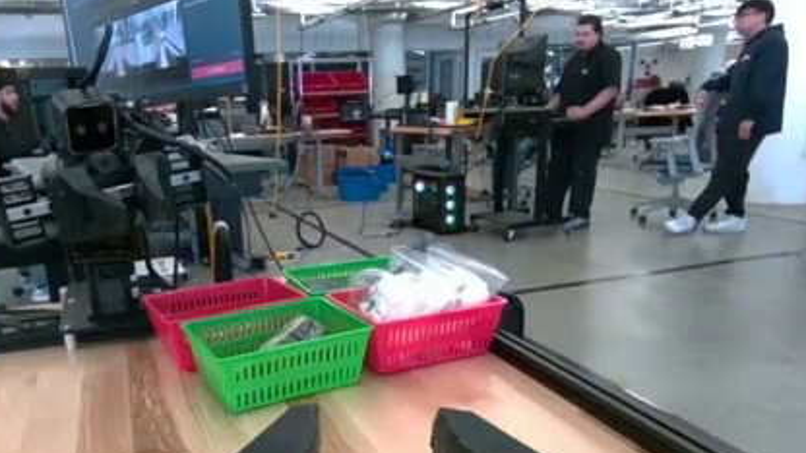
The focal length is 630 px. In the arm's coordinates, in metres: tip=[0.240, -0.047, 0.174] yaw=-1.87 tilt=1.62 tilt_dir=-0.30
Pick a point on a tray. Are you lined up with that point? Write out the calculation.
Tray: pixel (285, 372)
Spot straight below the gripper: below the picture
Gap right in the picture ~ -0.041 m
Gap up in the picture ~ 0.406 m
Picture right, in the arm's axes = (cos(yaw), sin(yaw)) = (cos(-1.87), sin(-1.87)) = (-0.295, -0.956)
Picture up, in the arm's axes = (-sin(yaw), cos(yaw)) = (0.956, -0.295)
Move = gap right * picture right + gap up * picture up = -0.041 * (-0.295, -0.956) + 0.406 * (0.956, -0.295) = (0.400, -0.081) m
Goal = tip + move = (0.240, -0.047) + (0.400, -0.081) = (0.640, -0.128) m
Distance to move = sqrt(0.400**2 + (-0.081)**2) = 0.408 m
Lined up (within 0.02 m)? 0.408 >= 0.02, so no
